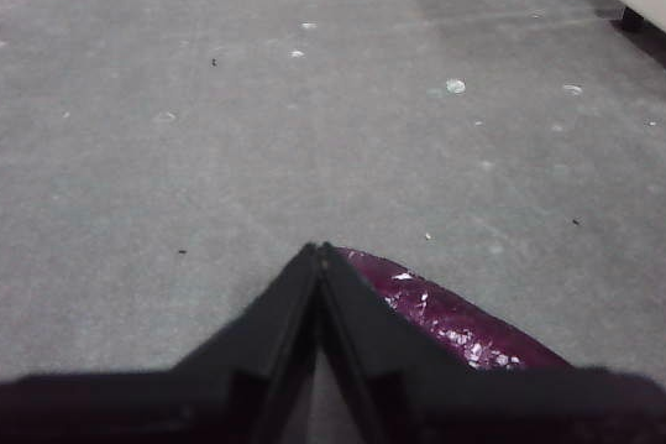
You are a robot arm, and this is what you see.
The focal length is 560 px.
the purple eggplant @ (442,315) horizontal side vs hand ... right
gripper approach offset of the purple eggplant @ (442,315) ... 72 mm
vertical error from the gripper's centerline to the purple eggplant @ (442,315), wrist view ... down by 63 mm
